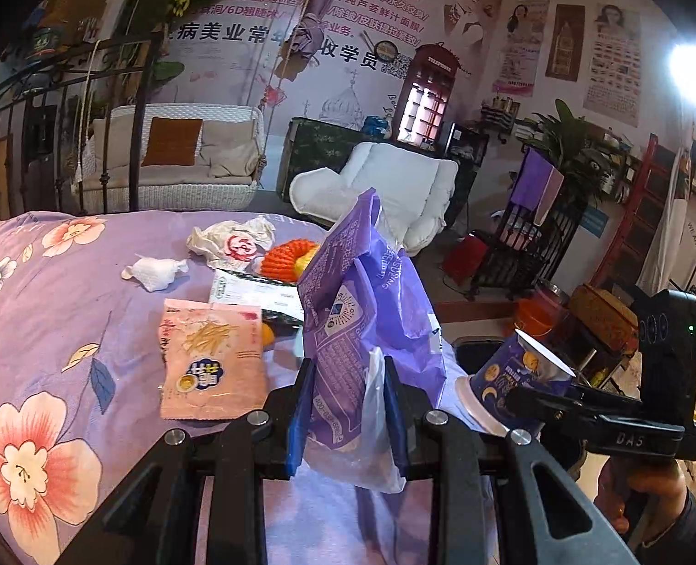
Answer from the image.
Determine whether the spot at (423,240) or the spot at (178,141) is closer to the camera.
The spot at (423,240)
Estimate depth: the spot at (552,421). (in meters)
Approx. 0.12 meters
So is the spot at (449,134) further from the camera than 2 meters, would you say? (yes/no)
Yes
Range to the spot at (208,188) (meters)?
Approx. 1.20 meters
